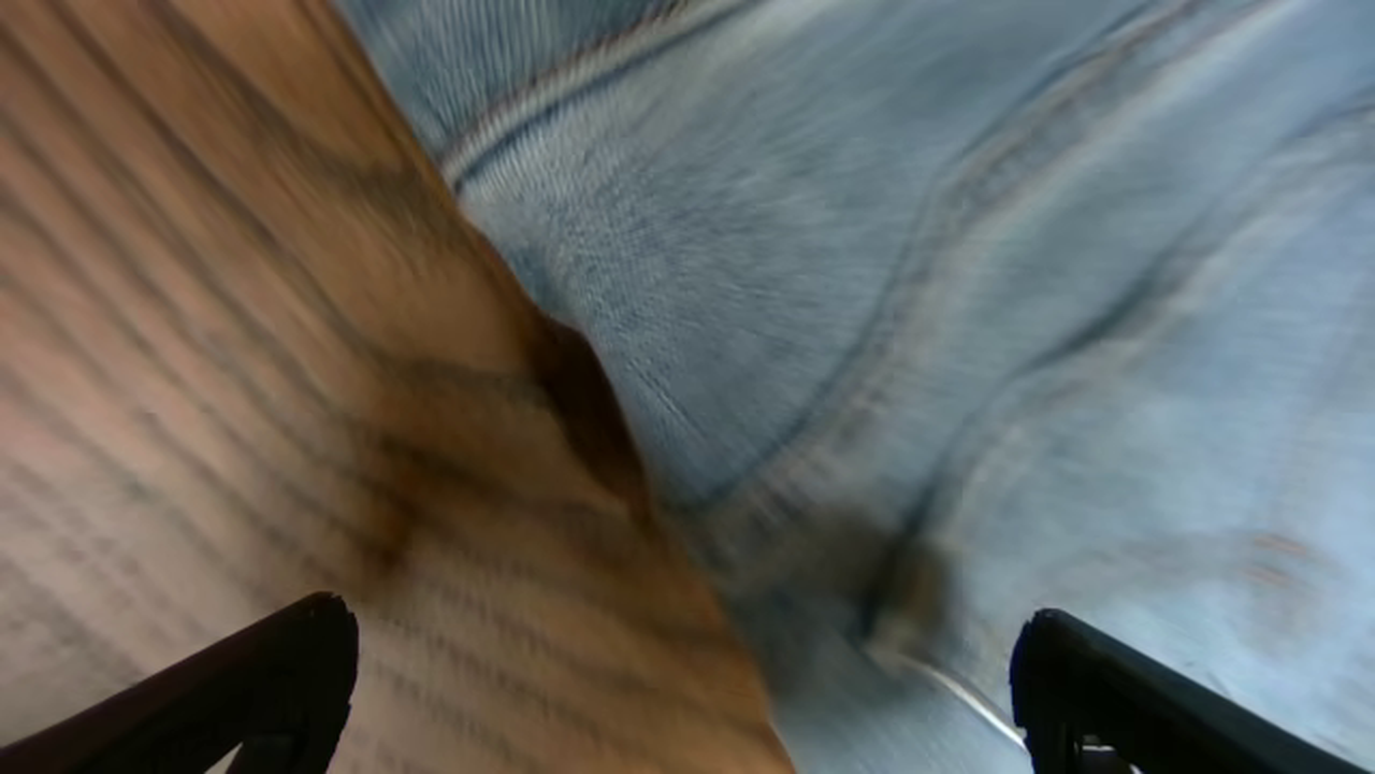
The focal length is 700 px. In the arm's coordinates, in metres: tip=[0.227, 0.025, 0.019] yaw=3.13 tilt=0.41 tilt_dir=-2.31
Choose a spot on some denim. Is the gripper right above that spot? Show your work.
Denim: at (942, 239)
Where the gripper would land: (638, 556)
Error right in the picture ≈ 0.057 m
Error up in the picture ≈ 0.057 m
Picture right, in the arm's axes = (cos(yaw), sin(yaw)) = (cos(3.13), sin(3.13)) = (-1.000, 0.012)
Picture up, in the arm's axes = (-sin(yaw), cos(yaw)) = (-0.012, -1.000)
Move = error right · picture right + error up · picture up = 0.057 · (-1.000, 0.012) + 0.057 · (-0.012, -1.000) = (-0.058, -0.056) m
New position = tip + move = (0.227, 0.025) + (-0.058, -0.056) = (0.169, -0.031) m
Length of the move = √((-0.058)² + (-0.056)²) = 0.081 m
Lined up (within 0.02 m)? 0.081 ≥ 0.02, so no
